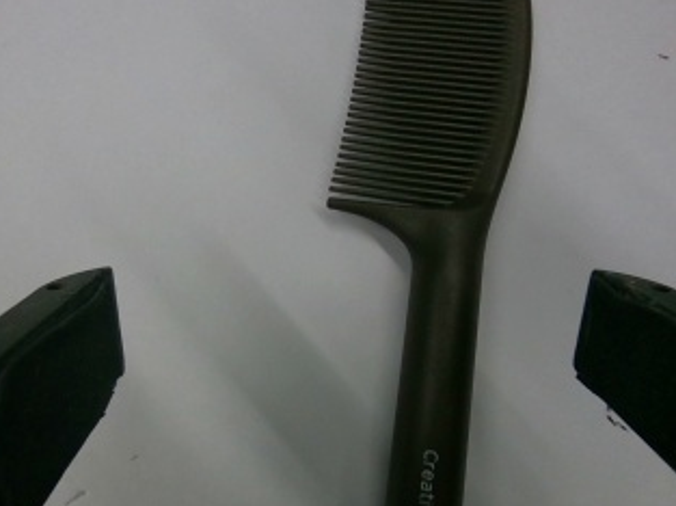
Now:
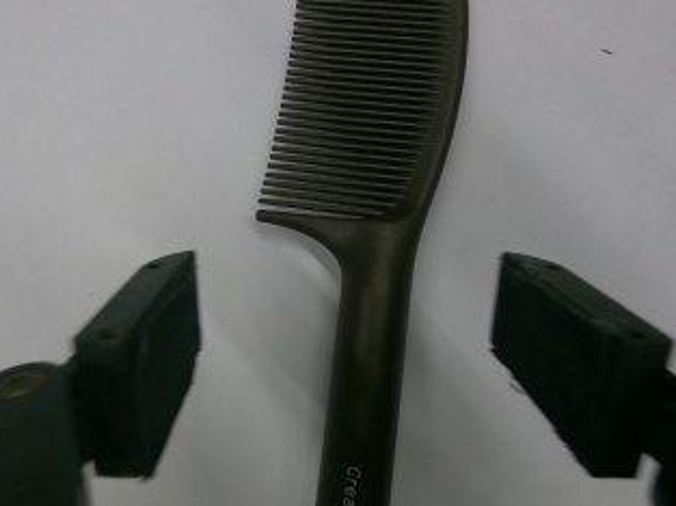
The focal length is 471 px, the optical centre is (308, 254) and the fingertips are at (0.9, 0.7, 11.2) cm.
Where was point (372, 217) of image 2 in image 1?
[442, 206]
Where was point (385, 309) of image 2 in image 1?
[458, 295]
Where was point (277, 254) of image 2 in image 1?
[343, 241]
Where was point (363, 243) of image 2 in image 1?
[434, 231]
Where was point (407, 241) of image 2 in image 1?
[478, 229]
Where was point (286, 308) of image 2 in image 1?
[351, 295]
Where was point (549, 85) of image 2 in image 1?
[609, 86]
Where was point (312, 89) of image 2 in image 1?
[381, 85]
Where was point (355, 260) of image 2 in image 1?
[425, 248]
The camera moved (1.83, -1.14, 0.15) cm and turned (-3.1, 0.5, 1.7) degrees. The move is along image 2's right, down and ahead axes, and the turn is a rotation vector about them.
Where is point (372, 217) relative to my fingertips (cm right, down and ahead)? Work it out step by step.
Match in image 1: (442, 206)
Lens distortion: small
With the camera's turn undone = (442, 206) rotated by (3.1, -0.5, -1.7) degrees = (437, 176)
Shift in x = 437 - 372 = 65 px
Pixels from centre = 437 - 308 = 129 px
Depth = (focal length * move right - pixels from centre * move ahead) / shift = (471 * 1.83 - 129 * 0.15) / 65 = (861.93 - 19.35) / 65 = 842.58 / 65 = 13.0 cm
Right of the camera = (x - centre x) * depth / focal length = (372 - 308) * 13.0 / 471 = 1.8 cm
Down from the camera = (y - centre y) * depth / focal length = (217 - 254) * 13.0 / 471 = -1.0 cm
Offset = (right, down, depth) - fingertips = (1.8, -1.0, 13.0) - (0.9, 0.7, 11.2) = (0.9, -1.7, 1.8) cm
Between the fingers? no
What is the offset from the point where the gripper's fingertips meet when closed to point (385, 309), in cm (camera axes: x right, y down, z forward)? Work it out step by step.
Match in image 1: (458, 295)
Lens distortion: small
With the camera's turn undone = (458, 295) rotated by (3.1, -0.5, -1.7) degrees = (454, 265)
Shift in x = 454 - 385 = 69 px
Pixels from centre = 454 - 308 = 146 px
Depth = (focal length * move right - pixels from centre * move ahead) / shift = (471 * 1.83 - 146 * 0.15) / 69 = (861.93 - 21.9) / 69 = 840.03 / 69 = 12.2 cm
Right of the camera = (x - centre x) * depth / focal length = (385 - 308) * 12.2 / 471 = 2.0 cm
Down from the camera = (y - centre y) * depth / focal length = (309 - 254) * 12.2 / 471 = 1.4 cm
Offset = (right, down, depth) - fingertips = (2.0, 1.4, 12.2) - (0.9, 0.7, 11.2) = (1.1, 0.7, 1.0) cm
Between the fingers? maybe
